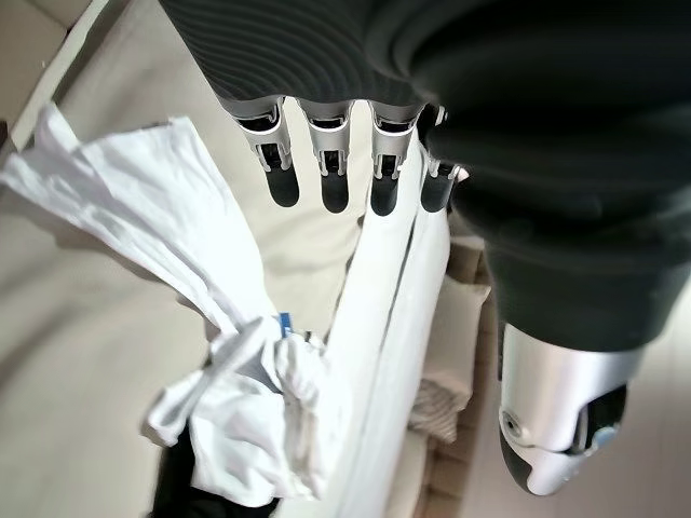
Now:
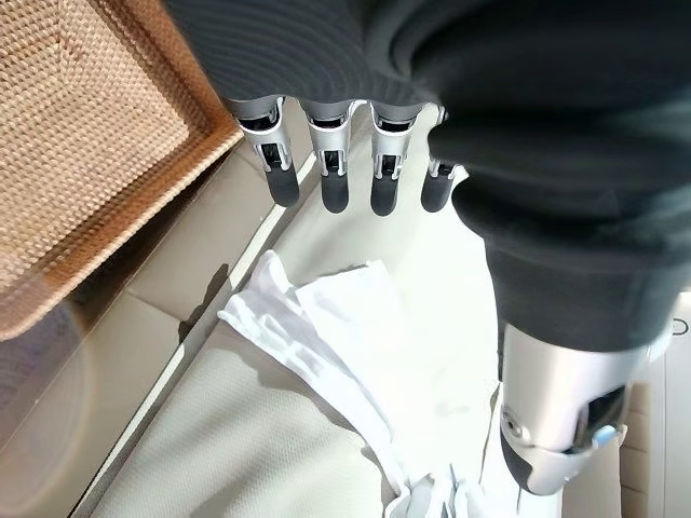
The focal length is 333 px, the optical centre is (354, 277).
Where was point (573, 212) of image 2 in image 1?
on the gripper
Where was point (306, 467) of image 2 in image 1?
[115, 316]
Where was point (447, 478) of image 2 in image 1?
[275, 321]
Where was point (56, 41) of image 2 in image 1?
out of view
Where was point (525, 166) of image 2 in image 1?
on the gripper
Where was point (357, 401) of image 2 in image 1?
[166, 259]
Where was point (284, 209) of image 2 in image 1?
[75, 53]
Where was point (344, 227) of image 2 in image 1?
[144, 76]
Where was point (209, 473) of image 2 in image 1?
[14, 327]
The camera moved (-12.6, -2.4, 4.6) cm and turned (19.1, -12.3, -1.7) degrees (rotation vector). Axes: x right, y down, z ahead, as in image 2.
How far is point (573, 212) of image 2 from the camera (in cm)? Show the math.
Same point in image 1: it moves with the camera, so can't triangulate
Estimated depth ≈ 5.0 cm
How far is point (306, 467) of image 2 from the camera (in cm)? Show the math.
Same point in image 1: (115, 316)
Lens distortion: small
With the camera's turn undone = (115, 316) rotated by (-19.1, 12.3, 1.7) degrees = (192, 419)
Parallax in x = 192 − 306 = -114 px
Pixels from centre = 192 − 354 = -162 px
Depth = (focal length × move right − pixels from centre × move ahead) / parallax = (333 × (-12.6) − (-162) × 4.6) / (-114) = (-4195.8 − (-745.2)) / (-114) = -3450.6 / (-114) = 30.3 cm
